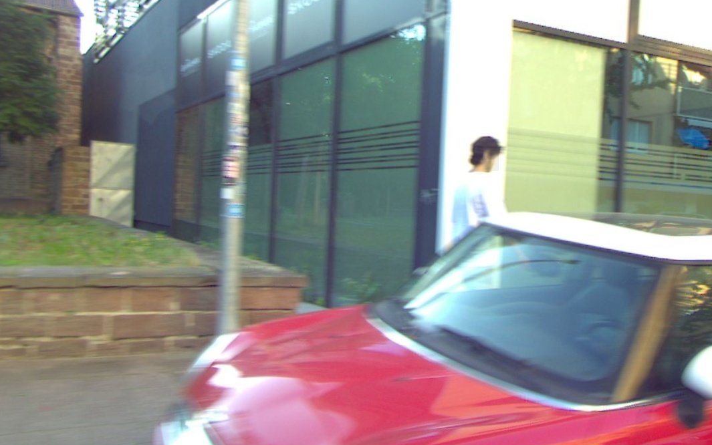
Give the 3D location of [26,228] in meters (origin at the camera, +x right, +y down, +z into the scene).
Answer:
(-4.70, 0.08, 9.59)

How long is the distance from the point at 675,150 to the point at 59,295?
27.6 metres

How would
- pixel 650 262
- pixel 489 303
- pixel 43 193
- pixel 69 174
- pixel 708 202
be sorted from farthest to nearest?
1. pixel 708 202
2. pixel 43 193
3. pixel 69 174
4. pixel 489 303
5. pixel 650 262

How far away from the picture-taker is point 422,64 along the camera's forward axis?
19.0 feet

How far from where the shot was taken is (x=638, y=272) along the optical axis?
2.30 m

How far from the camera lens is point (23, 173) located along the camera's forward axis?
18.3m

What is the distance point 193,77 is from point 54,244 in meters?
5.00

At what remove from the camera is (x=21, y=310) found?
16.1 feet

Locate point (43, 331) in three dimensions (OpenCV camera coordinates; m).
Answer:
(-2.31, 0.77, 4.96)

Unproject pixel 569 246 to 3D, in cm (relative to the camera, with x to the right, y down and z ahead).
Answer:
(82, 9, 250)

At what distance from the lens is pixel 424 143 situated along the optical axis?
228 inches

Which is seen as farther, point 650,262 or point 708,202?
point 708,202

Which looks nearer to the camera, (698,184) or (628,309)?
(628,309)

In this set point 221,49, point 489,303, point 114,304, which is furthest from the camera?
point 114,304

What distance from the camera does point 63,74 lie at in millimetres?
18220

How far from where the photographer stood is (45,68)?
50.1 feet

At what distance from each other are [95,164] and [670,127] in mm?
22986

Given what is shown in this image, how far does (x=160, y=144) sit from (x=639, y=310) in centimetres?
1369

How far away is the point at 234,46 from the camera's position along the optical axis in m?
4.89

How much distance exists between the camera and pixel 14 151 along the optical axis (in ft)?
59.8

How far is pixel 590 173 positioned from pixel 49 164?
707 inches

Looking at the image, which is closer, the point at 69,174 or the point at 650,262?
the point at 650,262

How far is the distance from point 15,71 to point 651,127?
2364 cm
